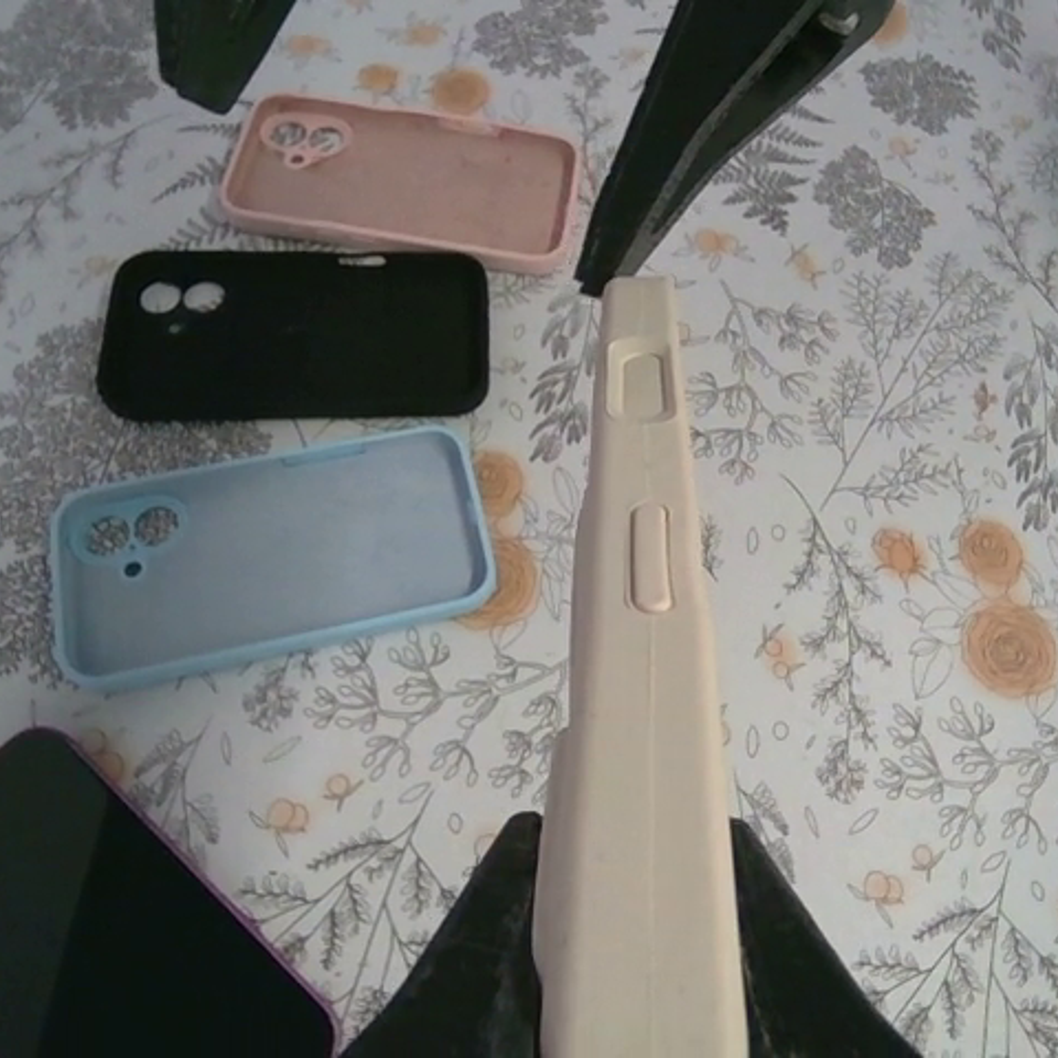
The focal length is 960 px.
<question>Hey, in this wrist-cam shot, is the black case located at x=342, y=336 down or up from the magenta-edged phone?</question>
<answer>Up</answer>
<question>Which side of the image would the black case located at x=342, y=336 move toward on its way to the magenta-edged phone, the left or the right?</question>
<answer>Left</answer>
